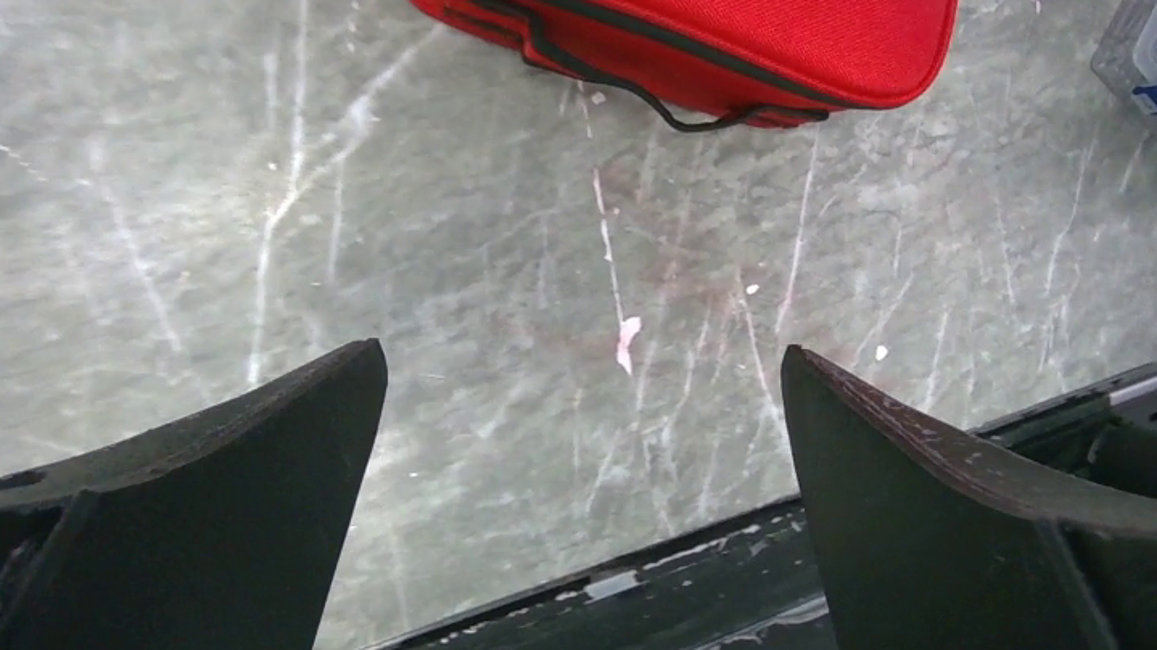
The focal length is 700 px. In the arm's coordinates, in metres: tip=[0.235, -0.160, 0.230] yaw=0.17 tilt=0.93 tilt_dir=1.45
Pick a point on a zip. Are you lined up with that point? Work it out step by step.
Zip: at (604, 15)
Going straight down, the gripper lands at: (446, 304)
Gap right in the image: about 0.046 m
Gap up in the image: about 0.119 m
Image right, in the arm's axes = (cos(yaw), sin(yaw)) = (cos(0.17), sin(0.17)) = (0.986, 0.169)
Image up, in the arm's axes = (-sin(yaw), cos(yaw)) = (-0.169, 0.986)
Move = gap right * image right + gap up * image up = 0.046 * (0.986, 0.169) + 0.119 * (-0.169, 0.986) = (0.025, 0.125) m
New position = tip + move = (0.235, -0.160) + (0.025, 0.125) = (0.260, -0.035) m
Distance to move = sqrt(0.025^2 + 0.125^2) = 0.127 m
Lined up (within 0.02 m)? 0.127 >= 0.02, so no
